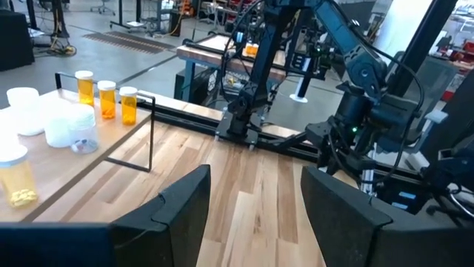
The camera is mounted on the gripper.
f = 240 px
> If this photo were cut into a left photo and a right photo, which one, right or left, would the yellow medicine bottle seen at (106, 85) mostly be missing from? Format: JSON
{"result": "right"}
> From the wrist camera's view, which side of the yellow medicine bottle seen at (106, 85) faces away from the gripper: left or right? Format: JSON
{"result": "left"}
> To push the cap seen at (129, 91) off the farther of the photo's left and right edges, which side of it do I poke, right or left? Format: JSON
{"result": "left"}
> To bring the cap seen at (129, 91) to the middle of the view, should the image content be dragged right or left? Format: JSON
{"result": "right"}
